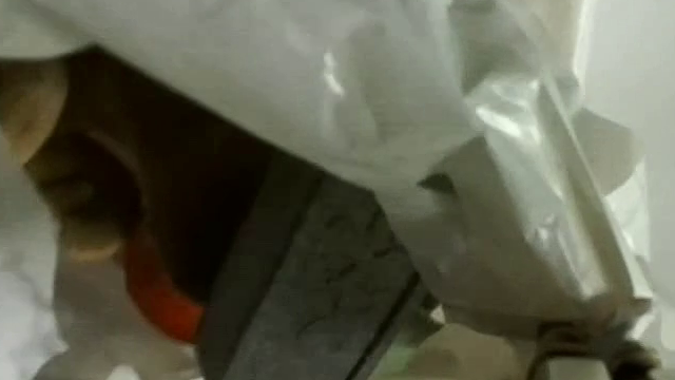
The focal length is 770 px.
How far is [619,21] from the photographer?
0.843 feet

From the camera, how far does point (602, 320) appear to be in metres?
0.144

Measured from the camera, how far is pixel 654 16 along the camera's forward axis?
251mm

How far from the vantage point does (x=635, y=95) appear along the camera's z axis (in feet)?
0.873

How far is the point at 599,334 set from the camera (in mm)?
147

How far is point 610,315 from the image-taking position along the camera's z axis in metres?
0.144

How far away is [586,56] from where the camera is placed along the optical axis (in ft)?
0.876

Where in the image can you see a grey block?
(326, 297)
